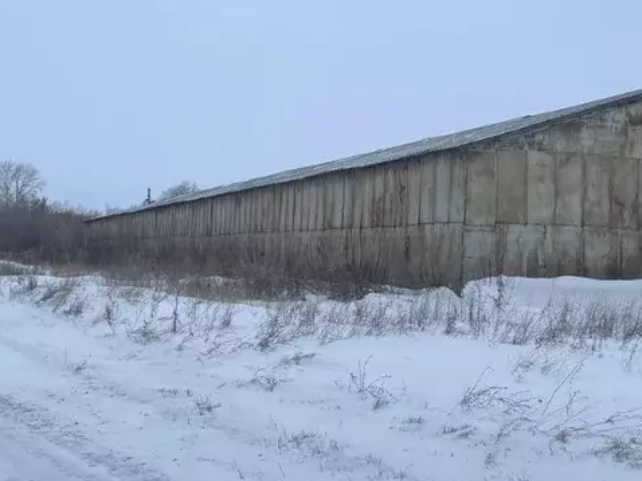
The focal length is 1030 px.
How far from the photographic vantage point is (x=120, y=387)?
10.5m

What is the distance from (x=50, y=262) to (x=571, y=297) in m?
31.4

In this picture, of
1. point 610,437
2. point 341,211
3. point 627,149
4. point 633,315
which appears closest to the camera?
point 610,437

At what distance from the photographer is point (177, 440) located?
7993mm

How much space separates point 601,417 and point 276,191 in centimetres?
2708

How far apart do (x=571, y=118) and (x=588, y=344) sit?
12.8 m

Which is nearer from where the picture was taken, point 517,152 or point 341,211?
point 517,152

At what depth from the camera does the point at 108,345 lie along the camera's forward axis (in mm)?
13781

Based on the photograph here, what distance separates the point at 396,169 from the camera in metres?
26.1

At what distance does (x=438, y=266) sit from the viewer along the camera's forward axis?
2365cm

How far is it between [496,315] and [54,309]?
26.2ft

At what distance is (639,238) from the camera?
973 inches

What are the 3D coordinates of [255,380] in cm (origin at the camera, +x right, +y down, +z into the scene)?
(-63, 139, 1032)

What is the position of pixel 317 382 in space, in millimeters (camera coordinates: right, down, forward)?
(-24, 1404, 10268)

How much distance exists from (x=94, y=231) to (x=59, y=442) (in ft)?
183

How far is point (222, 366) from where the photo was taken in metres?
11.4

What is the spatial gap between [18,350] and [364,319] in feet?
16.0

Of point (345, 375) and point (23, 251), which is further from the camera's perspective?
point (23, 251)

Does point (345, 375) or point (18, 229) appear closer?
point (345, 375)

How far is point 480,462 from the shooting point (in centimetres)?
705

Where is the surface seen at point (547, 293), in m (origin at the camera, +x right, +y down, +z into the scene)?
(4.97, 1.17, 22.24)

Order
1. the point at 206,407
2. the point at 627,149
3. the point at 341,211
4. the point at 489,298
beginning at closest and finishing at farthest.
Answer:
the point at 206,407
the point at 489,298
the point at 627,149
the point at 341,211

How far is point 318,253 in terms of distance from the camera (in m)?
29.5
